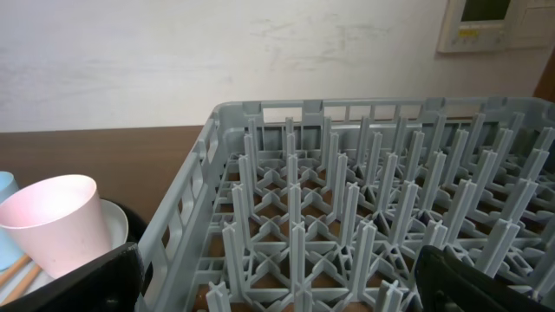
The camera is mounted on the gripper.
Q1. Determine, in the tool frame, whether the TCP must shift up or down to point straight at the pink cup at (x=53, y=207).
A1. down

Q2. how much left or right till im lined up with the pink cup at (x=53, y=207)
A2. 22.9 centimetres left

